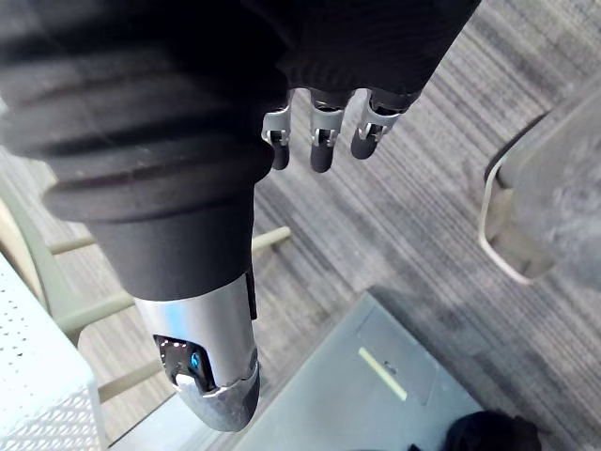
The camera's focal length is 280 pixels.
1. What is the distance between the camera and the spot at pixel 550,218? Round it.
14 in
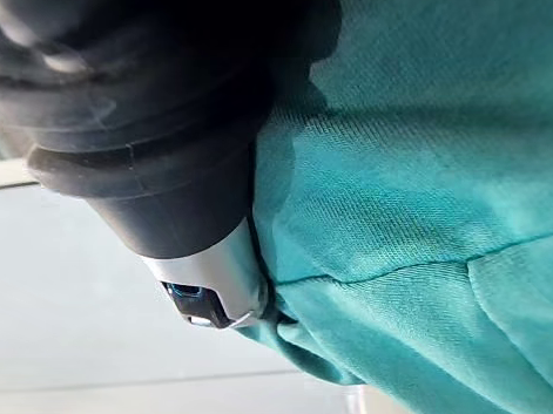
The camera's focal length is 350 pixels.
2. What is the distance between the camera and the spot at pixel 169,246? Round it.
3 in
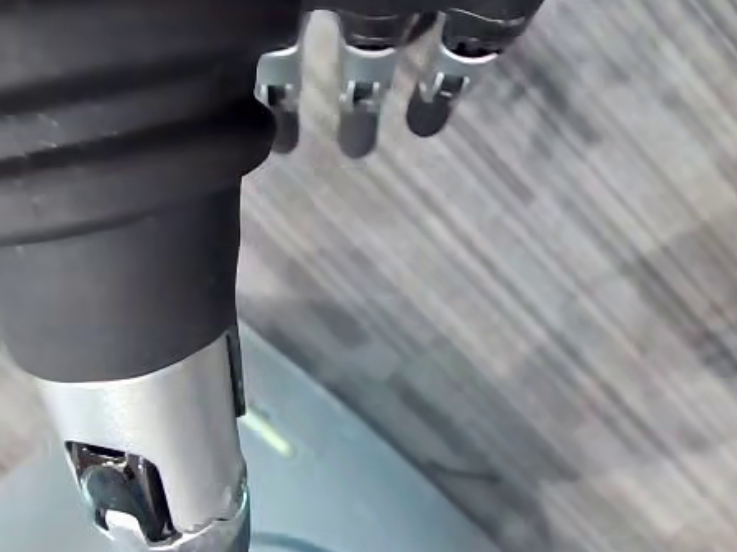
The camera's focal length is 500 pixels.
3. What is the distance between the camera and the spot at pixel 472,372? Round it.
21 in
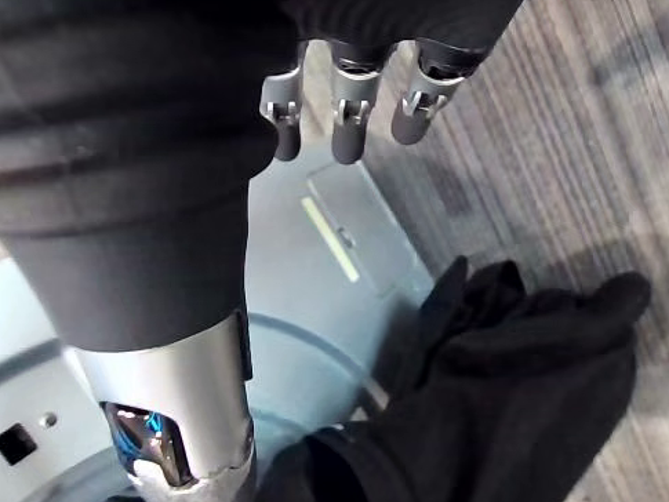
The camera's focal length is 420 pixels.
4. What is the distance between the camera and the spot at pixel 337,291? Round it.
15 in
